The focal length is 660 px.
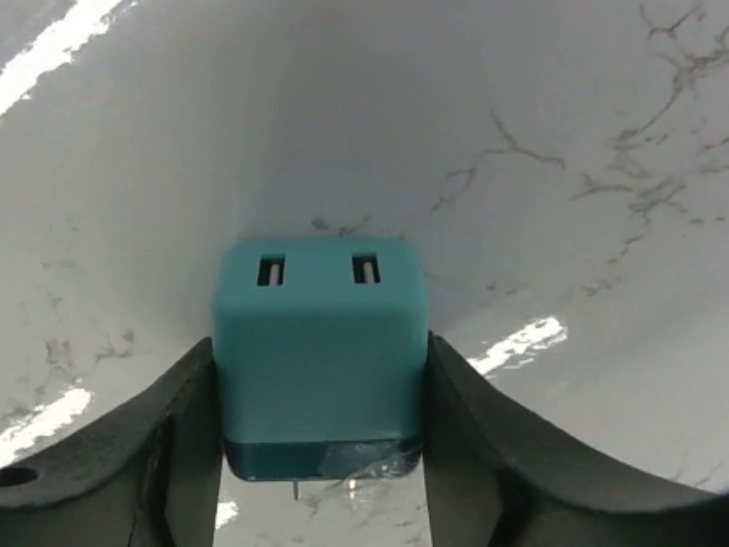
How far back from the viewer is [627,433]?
178 mm

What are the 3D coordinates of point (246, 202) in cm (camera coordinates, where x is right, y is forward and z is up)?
(-2.4, 13.4, 1.4)

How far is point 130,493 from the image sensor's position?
0.241 ft

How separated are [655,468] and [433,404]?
98 mm

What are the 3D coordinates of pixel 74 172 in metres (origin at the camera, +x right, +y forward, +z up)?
(-0.057, 0.127, 0.020)

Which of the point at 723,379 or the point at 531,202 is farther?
the point at 723,379

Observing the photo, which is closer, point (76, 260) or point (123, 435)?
point (123, 435)

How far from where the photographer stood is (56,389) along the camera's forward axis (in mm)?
154

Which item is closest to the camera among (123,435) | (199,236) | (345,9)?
(123,435)

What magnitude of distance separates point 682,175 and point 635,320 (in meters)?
0.04

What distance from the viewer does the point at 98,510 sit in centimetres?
6.4

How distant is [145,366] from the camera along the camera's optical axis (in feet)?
0.50

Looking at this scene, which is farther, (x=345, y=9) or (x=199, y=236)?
(x=199, y=236)

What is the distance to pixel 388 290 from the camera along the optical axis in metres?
0.12

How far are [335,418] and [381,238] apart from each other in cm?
3.9

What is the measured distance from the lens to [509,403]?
0.337ft

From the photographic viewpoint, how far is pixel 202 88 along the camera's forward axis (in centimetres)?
12.1

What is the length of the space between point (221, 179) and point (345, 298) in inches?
1.41

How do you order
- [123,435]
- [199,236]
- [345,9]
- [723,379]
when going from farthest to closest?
[723,379]
[199,236]
[345,9]
[123,435]

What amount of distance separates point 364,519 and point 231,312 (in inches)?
3.81

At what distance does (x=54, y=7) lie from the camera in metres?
0.11

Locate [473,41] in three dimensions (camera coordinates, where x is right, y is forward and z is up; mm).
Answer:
(20, 122, 43)

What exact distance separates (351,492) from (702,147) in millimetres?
121
